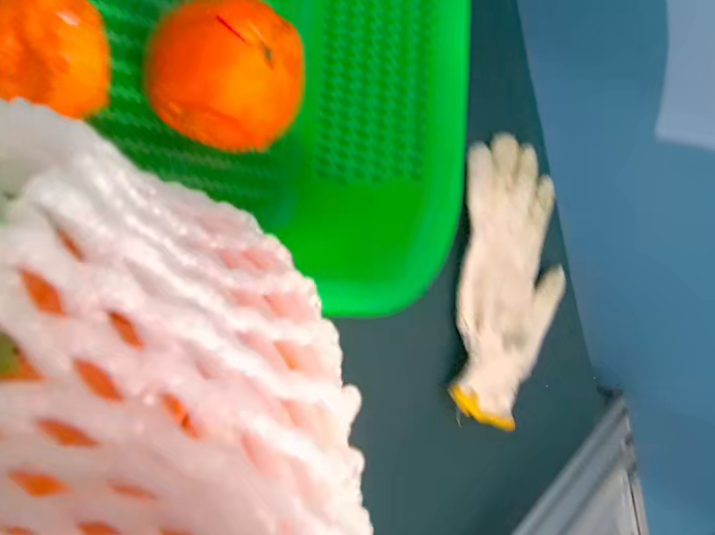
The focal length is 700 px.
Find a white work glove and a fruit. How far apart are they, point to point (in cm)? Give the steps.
White work glove: at (508, 307), depth: about 54.9 cm
Fruit: at (225, 57), depth: about 30.7 cm
Offset across the image: about 23.7 cm
Depth offset = 54.9 - 30.7 = 24.2 cm
Straight-line distance = sqrt(offset across the image^2 + depth offset^2) = sqrt(23.7^2 + 24.2^2) = 33.9 cm
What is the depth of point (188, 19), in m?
0.311
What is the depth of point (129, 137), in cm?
33.5
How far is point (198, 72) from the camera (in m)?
0.307
